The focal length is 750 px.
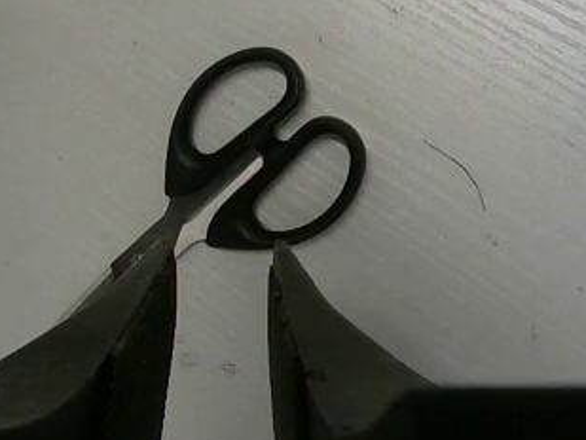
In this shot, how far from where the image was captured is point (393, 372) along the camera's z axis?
0.087 m

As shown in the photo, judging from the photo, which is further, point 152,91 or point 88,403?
point 152,91

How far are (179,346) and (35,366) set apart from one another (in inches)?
7.17

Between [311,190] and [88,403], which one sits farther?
[311,190]

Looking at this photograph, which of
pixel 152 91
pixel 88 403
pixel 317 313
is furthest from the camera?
pixel 152 91

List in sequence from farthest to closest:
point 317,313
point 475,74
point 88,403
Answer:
point 475,74 > point 317,313 > point 88,403

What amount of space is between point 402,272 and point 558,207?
0.051 metres

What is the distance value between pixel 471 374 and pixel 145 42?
154 millimetres

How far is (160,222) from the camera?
256 millimetres

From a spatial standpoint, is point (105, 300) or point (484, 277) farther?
point (484, 277)

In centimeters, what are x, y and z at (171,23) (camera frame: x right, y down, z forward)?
(-4.1, -6.7, 24.7)

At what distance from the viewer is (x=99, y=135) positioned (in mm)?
259

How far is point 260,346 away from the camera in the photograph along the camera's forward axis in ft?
0.843

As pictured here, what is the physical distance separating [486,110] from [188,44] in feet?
0.327

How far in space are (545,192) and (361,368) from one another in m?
0.161

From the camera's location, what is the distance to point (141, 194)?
0.259 metres

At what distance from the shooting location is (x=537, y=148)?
0.228 m

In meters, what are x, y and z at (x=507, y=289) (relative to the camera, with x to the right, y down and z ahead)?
(0.066, 0.021, 0.236)

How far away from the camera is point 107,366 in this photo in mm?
86

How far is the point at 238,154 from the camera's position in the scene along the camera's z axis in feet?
0.798

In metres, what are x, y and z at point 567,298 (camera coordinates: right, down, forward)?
(0.084, 0.024, 0.232)

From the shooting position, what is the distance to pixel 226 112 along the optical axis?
247 mm

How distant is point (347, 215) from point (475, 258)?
0.138 feet
